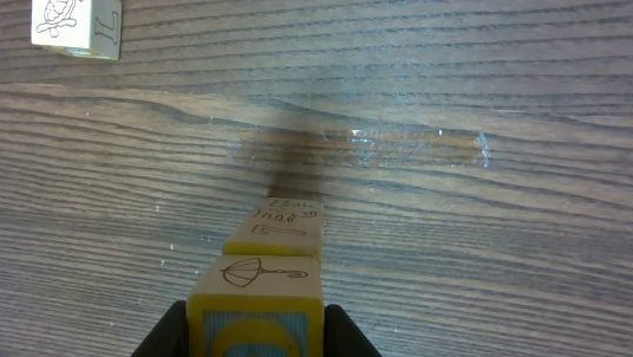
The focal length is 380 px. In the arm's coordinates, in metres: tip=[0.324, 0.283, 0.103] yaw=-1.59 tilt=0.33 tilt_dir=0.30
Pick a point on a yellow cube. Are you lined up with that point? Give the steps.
Yellow cube: pixel (255, 313)
Where the gripper would land: (268, 324)
Offset right in the image ≈ -0.001 m
Offset up in the image ≈ 0.009 m
Image right, in the arm's axes = (cos(yaw), sin(yaw)) = (cos(-1.59), sin(-1.59)) = (-0.019, -1.000)
Image up, in the arm's axes = (-sin(yaw), cos(yaw)) = (1.000, -0.019)
Move = offset right · image right + offset up · image up = -0.001 · (-0.019, -1.000) + 0.009 · (1.000, -0.019) = (0.009, 0.001) m
Target = tip + move = (0.324, 0.283) + (0.009, 0.001) = (0.333, 0.284) m
Distance to move = √(0.009² + 0.001²) = 0.009 m
Lined up (within 0.02 m)? 0.009 < 0.02, so yes
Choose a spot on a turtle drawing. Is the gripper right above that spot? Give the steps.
Turtle drawing: pixel (62, 4)
Where the gripper would land: (268, 324)
Offset right in the image ≈ -0.107 m
Offset up in the image ≈ 0.108 m
Image right, in the arm's axes = (cos(yaw), sin(yaw)) = (cos(-1.59), sin(-1.59)) = (-0.019, -1.000)
Image up, in the arm's axes = (-sin(yaw), cos(yaw)) = (1.000, -0.019)
Move = offset right · image right + offset up · image up = -0.107 · (-0.019, -1.000) + 0.108 · (1.000, -0.019) = (0.110, 0.105) m
Target = tip + move = (0.324, 0.283) + (0.110, 0.105) = (0.434, 0.388) m
Distance to move = √(0.110² + 0.105²) = 0.152 m
Lined up (within 0.02 m)? 0.152 ≥ 0.02, so no
